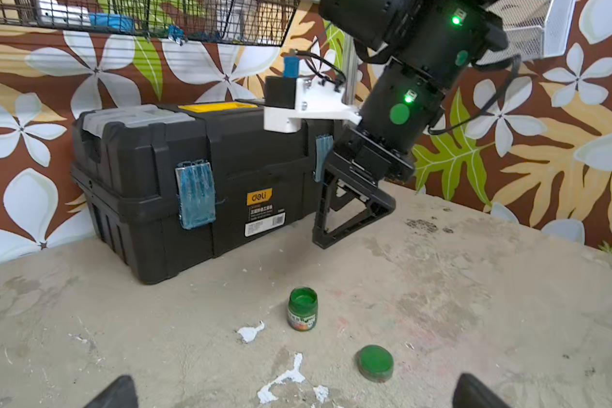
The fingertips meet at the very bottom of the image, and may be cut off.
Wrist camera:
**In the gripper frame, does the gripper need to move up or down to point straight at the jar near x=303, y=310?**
You'd move down.

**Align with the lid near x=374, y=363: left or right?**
Right, as far as I can tell.

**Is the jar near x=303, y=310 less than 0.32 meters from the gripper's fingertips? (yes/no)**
Yes.

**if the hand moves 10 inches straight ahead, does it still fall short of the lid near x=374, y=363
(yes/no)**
No.

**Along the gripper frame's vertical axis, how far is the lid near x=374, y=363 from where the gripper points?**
It's 0.176 meters down.

